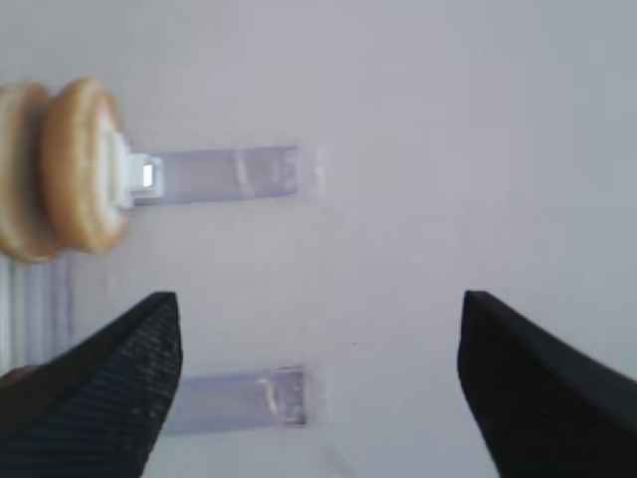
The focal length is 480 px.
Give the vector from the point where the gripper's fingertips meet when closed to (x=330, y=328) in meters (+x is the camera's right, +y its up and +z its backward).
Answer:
(0.007, -0.044, -0.199)

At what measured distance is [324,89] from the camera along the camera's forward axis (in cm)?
32.3

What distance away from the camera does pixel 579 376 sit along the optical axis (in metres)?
0.080

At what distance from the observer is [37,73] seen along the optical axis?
0.319 meters

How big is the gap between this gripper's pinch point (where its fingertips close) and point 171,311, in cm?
3.6

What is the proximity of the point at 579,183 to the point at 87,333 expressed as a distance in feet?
1.109

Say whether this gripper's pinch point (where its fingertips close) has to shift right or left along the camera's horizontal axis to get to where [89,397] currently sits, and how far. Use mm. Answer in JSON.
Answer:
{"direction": "left", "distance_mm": 36}

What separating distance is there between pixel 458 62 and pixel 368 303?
171 millimetres

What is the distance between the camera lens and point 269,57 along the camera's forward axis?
32.2 cm

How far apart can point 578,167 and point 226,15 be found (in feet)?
0.834

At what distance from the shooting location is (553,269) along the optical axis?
325 mm

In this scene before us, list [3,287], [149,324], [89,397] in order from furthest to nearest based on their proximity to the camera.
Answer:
1. [3,287]
2. [149,324]
3. [89,397]

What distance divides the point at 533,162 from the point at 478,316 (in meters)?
0.249

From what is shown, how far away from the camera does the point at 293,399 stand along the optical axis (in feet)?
1.049

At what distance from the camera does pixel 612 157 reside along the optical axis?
1.072 ft

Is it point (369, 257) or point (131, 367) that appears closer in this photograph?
point (131, 367)

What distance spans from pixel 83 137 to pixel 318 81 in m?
0.154

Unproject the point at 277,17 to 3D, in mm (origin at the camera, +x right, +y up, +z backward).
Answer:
(-29, 136, -323)

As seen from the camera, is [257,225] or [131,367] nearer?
[131,367]

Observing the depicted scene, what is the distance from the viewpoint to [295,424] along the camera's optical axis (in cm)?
32.0

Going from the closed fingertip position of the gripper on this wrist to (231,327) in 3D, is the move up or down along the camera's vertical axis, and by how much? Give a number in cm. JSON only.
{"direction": "down", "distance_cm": 4.3}

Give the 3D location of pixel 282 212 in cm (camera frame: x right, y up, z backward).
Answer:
(-2.6, 0.7, -32.1)

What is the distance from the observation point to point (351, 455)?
1.052 feet

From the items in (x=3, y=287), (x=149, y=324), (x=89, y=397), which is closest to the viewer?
(x=89, y=397)

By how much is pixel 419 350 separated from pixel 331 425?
2.99 inches

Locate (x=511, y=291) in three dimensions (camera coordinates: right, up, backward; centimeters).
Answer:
(12.6, -4.5, -32.4)

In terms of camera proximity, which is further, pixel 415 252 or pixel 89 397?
pixel 415 252
